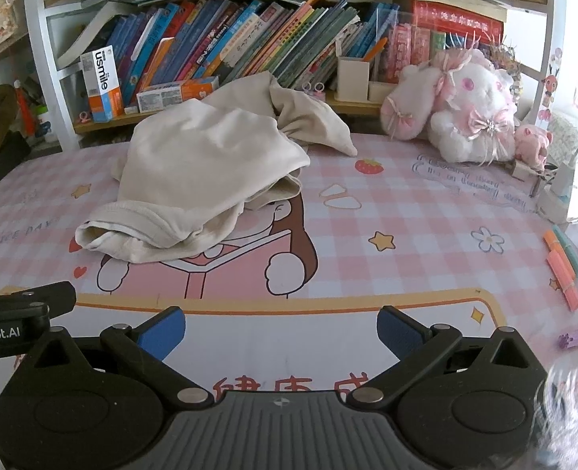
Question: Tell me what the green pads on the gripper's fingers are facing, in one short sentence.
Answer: The pads on the gripper's fingers are blue, not green, and they face each other across an empty gap.

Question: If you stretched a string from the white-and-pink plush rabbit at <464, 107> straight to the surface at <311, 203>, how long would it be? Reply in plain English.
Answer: ~27.2 cm

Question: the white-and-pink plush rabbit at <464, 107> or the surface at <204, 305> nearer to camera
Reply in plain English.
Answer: Closer: the surface at <204, 305>

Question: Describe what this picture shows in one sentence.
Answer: A black two-fingered gripper with blue pads reaches over a table with a pink checked, cartoon-printed cover, with a cloth and plush toys on it and a shelf of books behind.

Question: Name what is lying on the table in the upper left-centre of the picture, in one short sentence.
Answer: It is a crumpled beige cloth.

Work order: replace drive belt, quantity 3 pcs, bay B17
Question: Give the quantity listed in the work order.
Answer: 3 pcs

